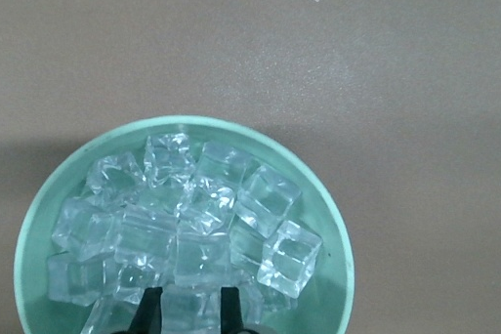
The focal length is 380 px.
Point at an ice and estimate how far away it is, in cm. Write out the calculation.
Pixel: (290, 252)
Endpoints: (274, 288), (302, 229)
Span in pixels = √((302 − 274)² + (288 − 229)²) = 65 px
Physical span ≈ 3.0 cm
Depth = focal length × physical span / span in pixels = 380 × 3.0 / 65 = 17.5 cm
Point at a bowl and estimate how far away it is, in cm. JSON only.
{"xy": [321, 315], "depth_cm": 16.0}
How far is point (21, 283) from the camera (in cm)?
14.9
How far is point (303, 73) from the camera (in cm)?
19.1
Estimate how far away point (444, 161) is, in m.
0.196
